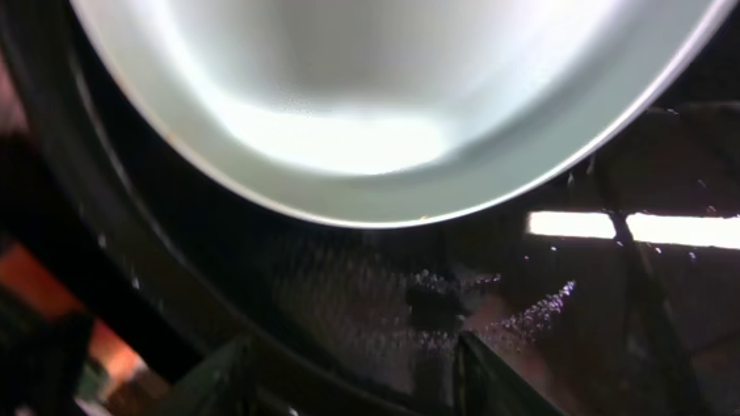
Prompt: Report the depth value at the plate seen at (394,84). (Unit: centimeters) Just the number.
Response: 14.2

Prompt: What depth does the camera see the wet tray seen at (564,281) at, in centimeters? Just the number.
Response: 15.4

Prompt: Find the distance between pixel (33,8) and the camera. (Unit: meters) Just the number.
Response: 0.165

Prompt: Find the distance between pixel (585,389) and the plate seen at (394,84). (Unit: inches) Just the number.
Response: 5.4

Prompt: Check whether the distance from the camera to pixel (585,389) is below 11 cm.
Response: No

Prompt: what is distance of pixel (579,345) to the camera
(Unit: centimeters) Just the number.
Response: 16.2

